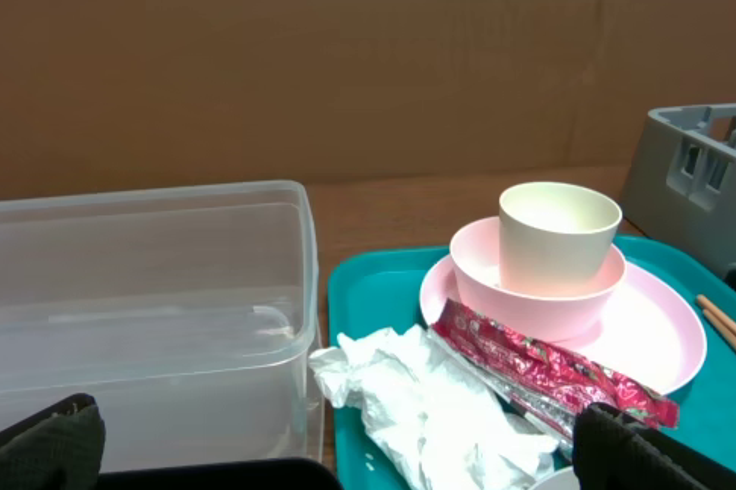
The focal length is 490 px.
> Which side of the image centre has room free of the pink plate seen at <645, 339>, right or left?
left
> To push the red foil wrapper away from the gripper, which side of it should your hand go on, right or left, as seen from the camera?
left
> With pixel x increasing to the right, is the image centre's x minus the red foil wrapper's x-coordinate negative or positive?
negative
